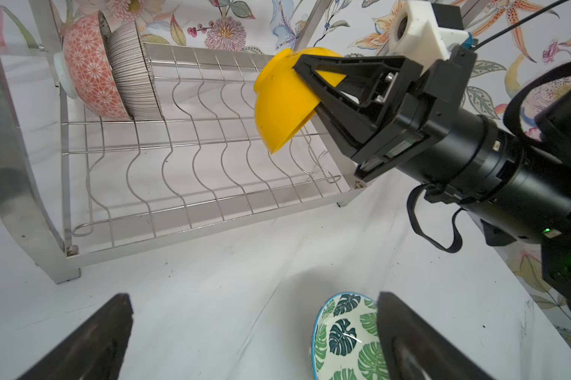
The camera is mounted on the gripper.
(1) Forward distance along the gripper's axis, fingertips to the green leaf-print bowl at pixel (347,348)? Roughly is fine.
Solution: Around 11cm forward.
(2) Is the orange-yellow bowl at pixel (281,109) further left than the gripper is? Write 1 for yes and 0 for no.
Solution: 0
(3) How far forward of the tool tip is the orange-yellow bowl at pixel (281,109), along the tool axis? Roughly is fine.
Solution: 14cm more.
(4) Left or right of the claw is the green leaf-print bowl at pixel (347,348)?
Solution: My answer: right.
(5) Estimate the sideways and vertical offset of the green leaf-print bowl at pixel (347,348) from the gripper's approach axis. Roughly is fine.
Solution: You'd move 11cm right and 22cm down.
